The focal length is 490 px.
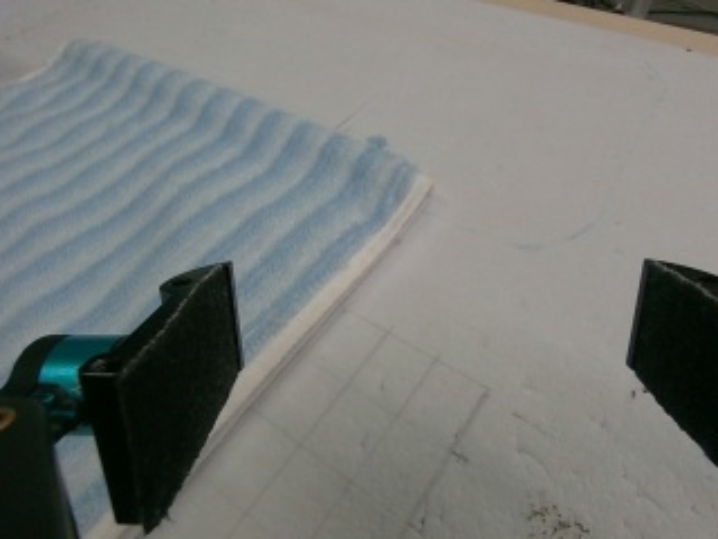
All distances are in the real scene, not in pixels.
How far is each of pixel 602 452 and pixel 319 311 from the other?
10.3 cm

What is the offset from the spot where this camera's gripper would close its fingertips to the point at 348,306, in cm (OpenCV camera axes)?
(-1.8, 0.7, 7.0)

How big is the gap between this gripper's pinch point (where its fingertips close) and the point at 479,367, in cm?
6.2

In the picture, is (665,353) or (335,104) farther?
(335,104)

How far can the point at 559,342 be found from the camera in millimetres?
164

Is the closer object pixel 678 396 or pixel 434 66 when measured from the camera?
pixel 678 396

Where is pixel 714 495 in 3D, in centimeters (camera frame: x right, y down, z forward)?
(9.9, 6.3, 13.0)

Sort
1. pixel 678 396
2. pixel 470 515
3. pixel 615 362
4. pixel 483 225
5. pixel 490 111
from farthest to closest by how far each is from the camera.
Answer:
pixel 490 111 → pixel 483 225 → pixel 615 362 → pixel 470 515 → pixel 678 396

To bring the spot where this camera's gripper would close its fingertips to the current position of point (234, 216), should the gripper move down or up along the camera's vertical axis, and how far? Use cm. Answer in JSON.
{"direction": "up", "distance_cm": 3.0}

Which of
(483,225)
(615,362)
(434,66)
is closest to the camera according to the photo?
(615,362)

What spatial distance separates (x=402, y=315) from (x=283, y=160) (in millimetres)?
108

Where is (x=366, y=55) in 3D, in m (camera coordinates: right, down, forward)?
(0.005, -0.133, 0.302)

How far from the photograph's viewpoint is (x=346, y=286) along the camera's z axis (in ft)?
0.617

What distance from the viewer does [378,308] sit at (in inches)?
7.10

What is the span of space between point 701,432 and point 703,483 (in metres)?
0.076

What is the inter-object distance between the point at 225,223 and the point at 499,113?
150mm

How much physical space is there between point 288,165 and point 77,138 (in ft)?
0.401

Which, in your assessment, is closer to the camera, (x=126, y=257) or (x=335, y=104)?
(x=126, y=257)

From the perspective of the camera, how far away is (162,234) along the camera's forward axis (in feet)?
0.706

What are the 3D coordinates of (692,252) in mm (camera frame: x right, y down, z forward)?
(131, -7, 184)

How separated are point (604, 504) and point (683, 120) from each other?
0.655 ft

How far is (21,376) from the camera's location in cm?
7.3

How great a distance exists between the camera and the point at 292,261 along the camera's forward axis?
0.199 meters

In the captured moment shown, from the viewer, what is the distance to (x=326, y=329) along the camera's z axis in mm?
177

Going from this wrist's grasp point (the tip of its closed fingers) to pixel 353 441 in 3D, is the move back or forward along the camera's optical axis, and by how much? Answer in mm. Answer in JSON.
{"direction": "forward", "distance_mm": 38}

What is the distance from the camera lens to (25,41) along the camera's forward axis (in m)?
0.351

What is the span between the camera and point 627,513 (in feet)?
0.425
